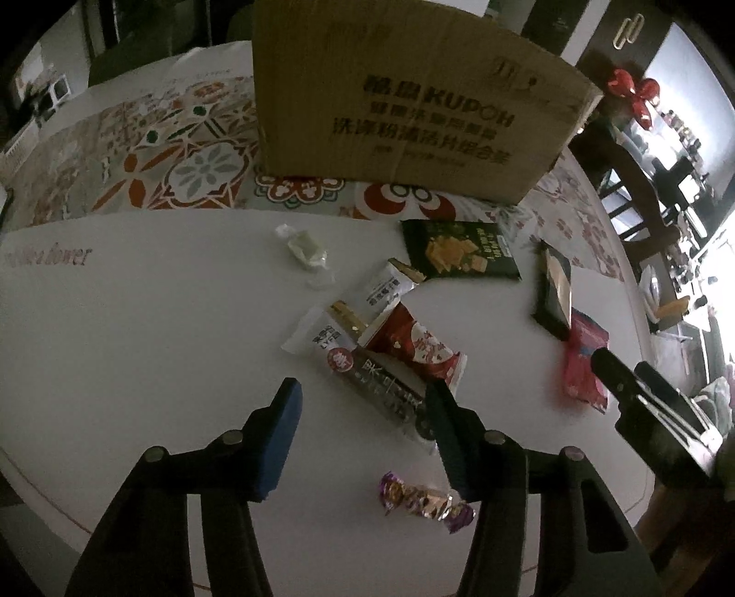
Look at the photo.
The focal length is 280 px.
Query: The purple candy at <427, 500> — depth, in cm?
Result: 12 cm
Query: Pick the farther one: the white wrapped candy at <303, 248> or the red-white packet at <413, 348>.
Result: the white wrapped candy
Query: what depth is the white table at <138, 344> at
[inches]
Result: 5 in
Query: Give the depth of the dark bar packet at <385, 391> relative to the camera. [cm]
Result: 14 cm
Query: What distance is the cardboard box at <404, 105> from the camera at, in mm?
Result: 138 mm
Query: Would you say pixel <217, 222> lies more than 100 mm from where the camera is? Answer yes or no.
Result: yes
